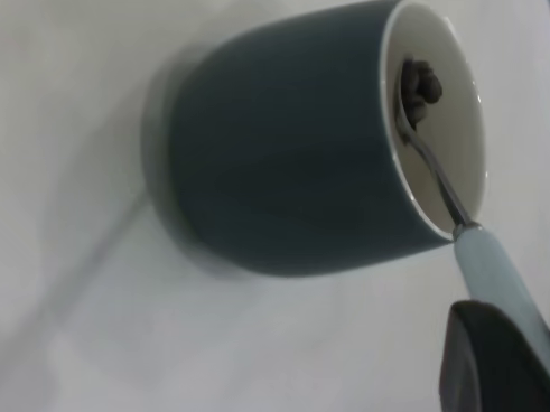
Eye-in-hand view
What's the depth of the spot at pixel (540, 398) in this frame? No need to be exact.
~9 centimetres
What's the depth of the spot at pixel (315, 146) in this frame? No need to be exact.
~21 centimetres
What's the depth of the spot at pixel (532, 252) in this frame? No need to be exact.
~60 centimetres
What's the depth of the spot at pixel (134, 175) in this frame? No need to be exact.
~24 centimetres
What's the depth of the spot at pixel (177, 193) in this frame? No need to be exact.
~25 centimetres
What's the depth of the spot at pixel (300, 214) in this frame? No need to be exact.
~22 centimetres
